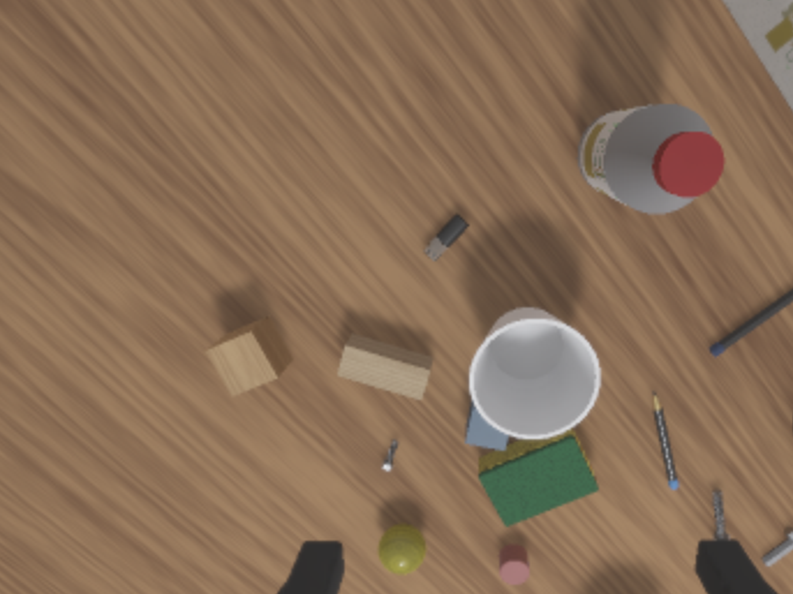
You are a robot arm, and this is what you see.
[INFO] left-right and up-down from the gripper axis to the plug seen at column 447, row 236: Left 27 mm; up 19 mm.
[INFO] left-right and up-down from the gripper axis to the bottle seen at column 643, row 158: Right 78 mm; up 78 mm.
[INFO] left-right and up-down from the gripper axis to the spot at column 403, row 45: Left 57 mm; up 150 mm.
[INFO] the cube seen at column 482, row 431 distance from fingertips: 349 mm.
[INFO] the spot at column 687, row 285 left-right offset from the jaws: Right 160 mm.
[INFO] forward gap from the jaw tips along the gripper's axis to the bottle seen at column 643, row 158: 212 mm.
